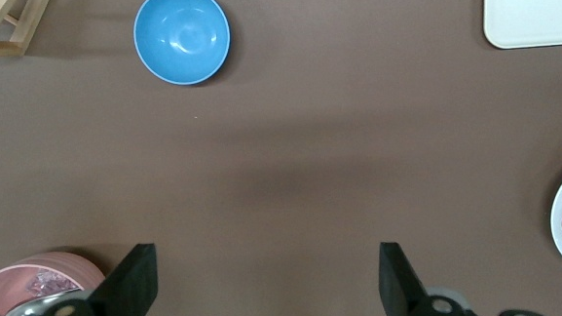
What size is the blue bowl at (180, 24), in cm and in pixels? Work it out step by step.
Actual size ≈ 13.5 cm
Opposite edges: (146, 0), (217, 70)
Apparent size = sqrt((217 - 146)^2 + (70 - 0)^2) = 100 px
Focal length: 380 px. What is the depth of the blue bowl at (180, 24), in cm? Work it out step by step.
Distance from the camera = focal length * actual size / apparent size = 380 * 13.5 / 100 = 51.3 cm
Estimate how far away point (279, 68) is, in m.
0.57
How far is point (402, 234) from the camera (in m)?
0.61
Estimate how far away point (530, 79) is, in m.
0.56
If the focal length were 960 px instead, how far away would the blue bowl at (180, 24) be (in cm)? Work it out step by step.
Distance from the camera = focal length * actual size / apparent size = 960 * 13.5 / 100 = 129.6 cm
